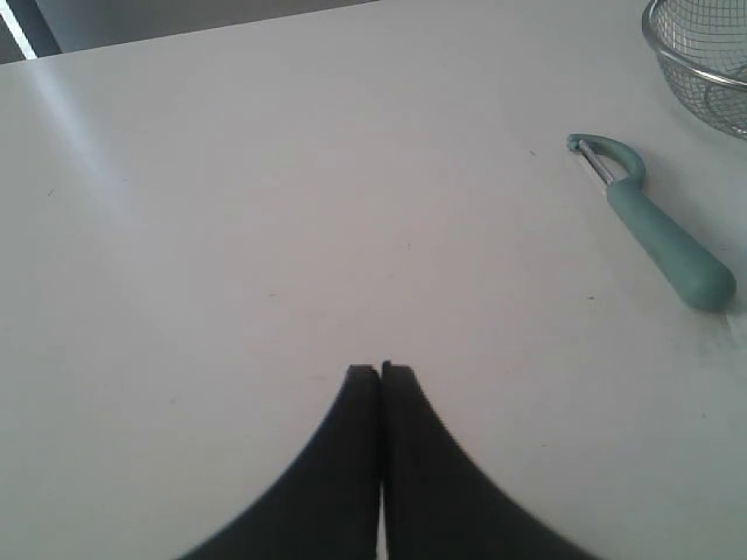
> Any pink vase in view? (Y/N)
N
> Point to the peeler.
x=658, y=228
